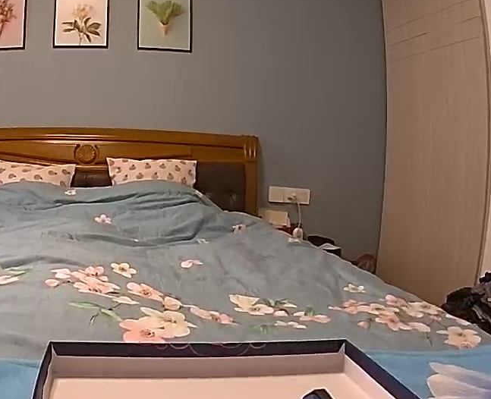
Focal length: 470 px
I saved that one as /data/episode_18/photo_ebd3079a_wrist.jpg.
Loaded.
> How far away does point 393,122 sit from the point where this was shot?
approx. 2.80m
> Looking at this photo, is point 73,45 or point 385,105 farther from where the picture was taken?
point 385,105
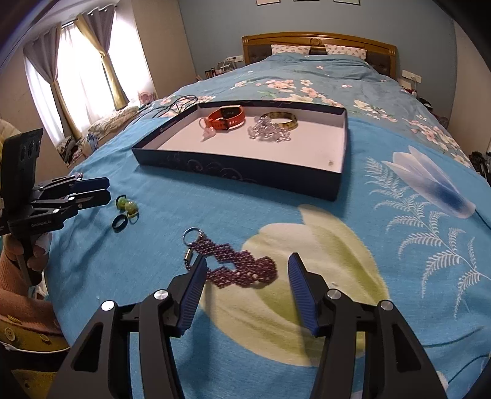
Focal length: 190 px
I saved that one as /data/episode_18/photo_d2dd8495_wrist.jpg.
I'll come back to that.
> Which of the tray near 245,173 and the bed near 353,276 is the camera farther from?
the tray
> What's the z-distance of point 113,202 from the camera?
approx. 0.22m
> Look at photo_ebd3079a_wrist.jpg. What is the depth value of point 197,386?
approx. 0.39m
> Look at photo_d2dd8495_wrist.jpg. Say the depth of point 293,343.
approx. 0.09m
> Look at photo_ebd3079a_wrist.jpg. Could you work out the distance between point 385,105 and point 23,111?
approx. 2.16m
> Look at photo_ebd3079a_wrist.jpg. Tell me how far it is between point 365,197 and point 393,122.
approx. 0.50m
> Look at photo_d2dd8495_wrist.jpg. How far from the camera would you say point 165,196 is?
approx. 0.20m
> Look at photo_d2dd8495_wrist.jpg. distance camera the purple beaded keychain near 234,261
approx. 0.14m
